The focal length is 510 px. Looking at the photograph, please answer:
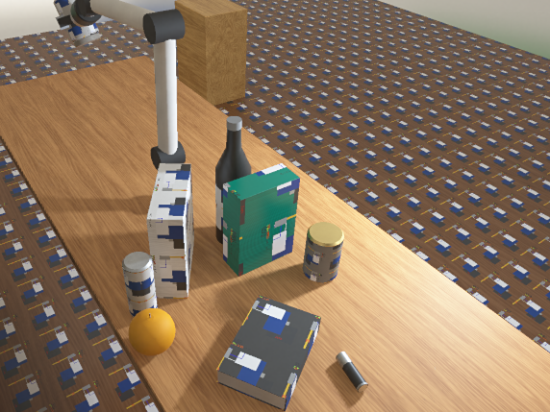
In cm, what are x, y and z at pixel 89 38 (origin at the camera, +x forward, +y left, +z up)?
(136.9, 50.9, 46.0)

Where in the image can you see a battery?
(351, 372)

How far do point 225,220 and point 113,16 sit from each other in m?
0.500

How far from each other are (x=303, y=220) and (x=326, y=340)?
0.348 m

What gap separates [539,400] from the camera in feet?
2.959

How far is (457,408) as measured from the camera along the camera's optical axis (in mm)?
878

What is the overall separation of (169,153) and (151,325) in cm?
41.7

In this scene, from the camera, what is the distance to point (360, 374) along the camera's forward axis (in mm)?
894

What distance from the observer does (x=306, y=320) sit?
95.5cm

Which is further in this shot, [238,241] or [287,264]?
[287,264]

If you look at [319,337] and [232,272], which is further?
[232,272]

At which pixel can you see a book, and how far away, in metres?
[269,351], 0.895 metres

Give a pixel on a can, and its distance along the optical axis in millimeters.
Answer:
(322, 252), 1024 millimeters

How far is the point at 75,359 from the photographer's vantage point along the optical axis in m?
1.974

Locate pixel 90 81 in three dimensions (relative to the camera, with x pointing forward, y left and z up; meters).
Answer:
(1.787, 0.659, 0.447)

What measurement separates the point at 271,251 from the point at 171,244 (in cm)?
24.9

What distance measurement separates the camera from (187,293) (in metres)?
1.026

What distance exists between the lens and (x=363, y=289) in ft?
3.527

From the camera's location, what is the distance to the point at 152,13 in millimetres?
936

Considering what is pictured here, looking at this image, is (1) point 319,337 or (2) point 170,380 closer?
(2) point 170,380
